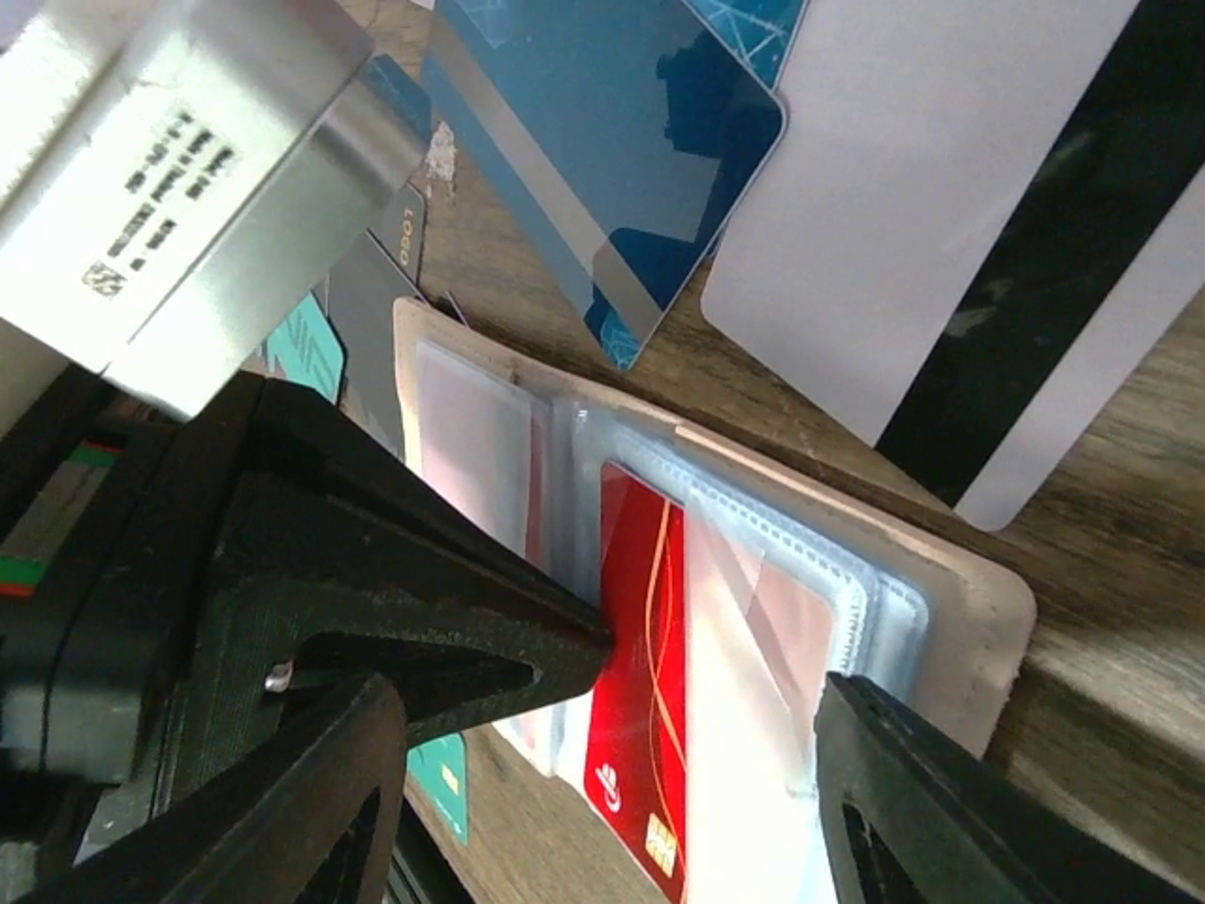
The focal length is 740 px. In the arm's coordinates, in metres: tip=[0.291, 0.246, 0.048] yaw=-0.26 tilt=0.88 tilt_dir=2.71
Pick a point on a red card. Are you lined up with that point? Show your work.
Red card: pixel (633, 780)
Spot straight below the gripper: (745, 645)
Gap right in the picture ≈ -0.029 m
Gap up in the picture ≈ -0.047 m
Picture right, in the arm's axes = (cos(yaw), sin(yaw)) = (cos(-0.26), sin(-0.26)) = (0.966, -0.257)
Picture up, in the arm's axes = (-sin(yaw), cos(yaw)) = (0.257, 0.966)
Move = gap right * picture right + gap up * picture up = -0.029 * (0.966, -0.257) + (-0.047) * (0.257, 0.966) = (-0.040, -0.038) m
Target = tip + move = (0.291, 0.246) + (-0.040, -0.038) = (0.251, 0.208) m
Length of the move = sqrt((-0.040)^2 + (-0.038)^2) = 0.055 m
Lined up (within 0.02 m)? 0.055 >= 0.02, so no
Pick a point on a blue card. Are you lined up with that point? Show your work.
Blue card: pixel (612, 121)
Spot straight below the gripper: (745, 645)
Gap right in the picture ≈ -0.038 m
Gap up in the picture ≈ 0.077 m
Picture right, in the arm's axes = (cos(yaw), sin(yaw)) = (cos(-0.26), sin(-0.26)) = (0.966, -0.257)
Picture up, in the arm's axes = (-sin(yaw), cos(yaw)) = (0.257, 0.966)
Move = gap right * picture right + gap up * picture up = -0.038 * (0.966, -0.257) + 0.077 * (0.257, 0.966) = (-0.017, 0.084) m
Target = tip + move = (0.291, 0.246) + (-0.017, 0.084) = (0.274, 0.330) m
Length of the move = sqrt((-0.017)^2 + 0.084^2) = 0.086 m
Lined up (within 0.02 m)? 0.086 >= 0.02, so no
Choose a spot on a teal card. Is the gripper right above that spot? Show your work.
Teal card: pixel (437, 763)
Spot straight below the gripper: (745, 645)
Gap right in the picture ≈ -0.145 m
Gap up in the picture ≈ -0.124 m
Picture right, in the arm's axes = (cos(yaw), sin(yaw)) = (cos(-0.26), sin(-0.26)) = (0.966, -0.257)
Picture up, in the arm's axes = (-sin(yaw), cos(yaw)) = (0.257, 0.966)
Move = gap right * picture right + gap up * picture up = -0.145 * (0.966, -0.257) + (-0.124) * (0.257, 0.966) = (-0.172, -0.083) m
Target = tip + move = (0.291, 0.246) + (-0.172, -0.083) = (0.119, 0.163) m
Length of the move = sqrt((-0.172)^2 + (-0.083)^2) = 0.191 m
Lined up (within 0.02 m)? 0.191 >= 0.02, so no
